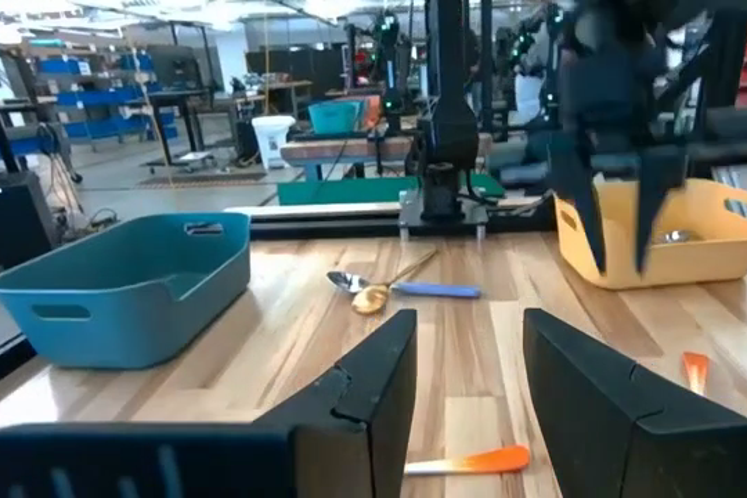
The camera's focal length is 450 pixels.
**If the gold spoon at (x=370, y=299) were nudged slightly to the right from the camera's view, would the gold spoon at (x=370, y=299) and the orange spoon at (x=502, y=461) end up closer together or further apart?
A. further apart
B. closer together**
B.

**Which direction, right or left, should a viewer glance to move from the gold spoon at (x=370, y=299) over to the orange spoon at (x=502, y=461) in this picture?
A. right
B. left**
A.

